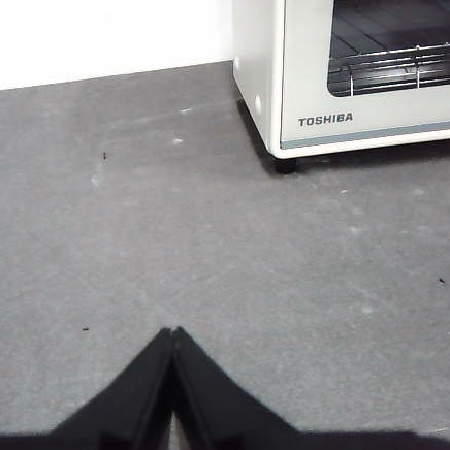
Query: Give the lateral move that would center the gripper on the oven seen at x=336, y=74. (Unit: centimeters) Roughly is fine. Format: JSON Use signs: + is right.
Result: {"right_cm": 12}
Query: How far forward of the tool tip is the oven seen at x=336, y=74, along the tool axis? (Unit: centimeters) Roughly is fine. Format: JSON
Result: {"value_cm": 26}
